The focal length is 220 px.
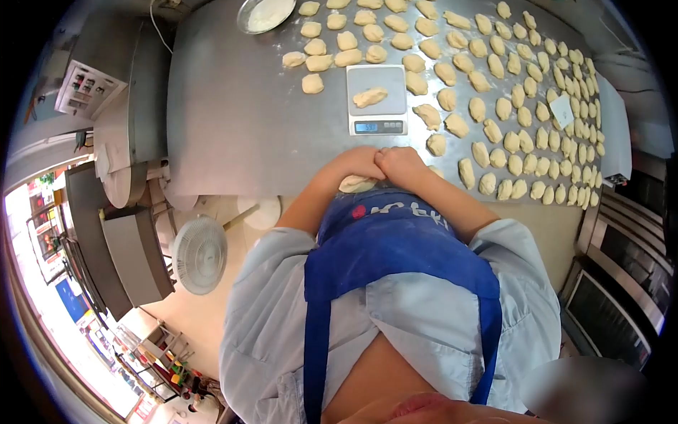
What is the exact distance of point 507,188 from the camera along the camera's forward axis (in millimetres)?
503

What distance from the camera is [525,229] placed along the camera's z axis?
26.7 centimetres

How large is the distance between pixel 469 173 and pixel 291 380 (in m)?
0.589

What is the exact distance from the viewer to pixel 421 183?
0.408 meters

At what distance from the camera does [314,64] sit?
0.485 metres

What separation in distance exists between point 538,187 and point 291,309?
2.496ft

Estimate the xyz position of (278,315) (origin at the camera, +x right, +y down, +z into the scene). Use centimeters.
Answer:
(-6.7, 11.3, 21.7)

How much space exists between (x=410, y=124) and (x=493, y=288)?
45.3 centimetres

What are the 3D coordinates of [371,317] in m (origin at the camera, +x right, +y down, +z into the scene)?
(0.029, 0.095, 0.182)

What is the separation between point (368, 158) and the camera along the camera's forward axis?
1.510ft

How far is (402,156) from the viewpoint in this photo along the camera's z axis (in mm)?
426

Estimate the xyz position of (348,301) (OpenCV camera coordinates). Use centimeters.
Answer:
(1.0, 9.0, 20.8)

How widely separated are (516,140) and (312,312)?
66.5 centimetres

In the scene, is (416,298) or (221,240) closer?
(416,298)

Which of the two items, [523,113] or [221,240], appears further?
[221,240]

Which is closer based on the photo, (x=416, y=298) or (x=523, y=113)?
(x=416, y=298)

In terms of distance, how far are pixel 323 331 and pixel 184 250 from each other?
767 mm

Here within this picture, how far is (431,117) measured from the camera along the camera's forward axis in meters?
0.485

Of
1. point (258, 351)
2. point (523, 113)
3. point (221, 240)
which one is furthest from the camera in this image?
point (221, 240)

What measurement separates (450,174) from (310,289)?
0.496m

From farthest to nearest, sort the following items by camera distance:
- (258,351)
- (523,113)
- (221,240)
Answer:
(221,240) > (523,113) > (258,351)

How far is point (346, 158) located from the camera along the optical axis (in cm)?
43.9

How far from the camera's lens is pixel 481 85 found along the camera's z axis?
0.428 metres
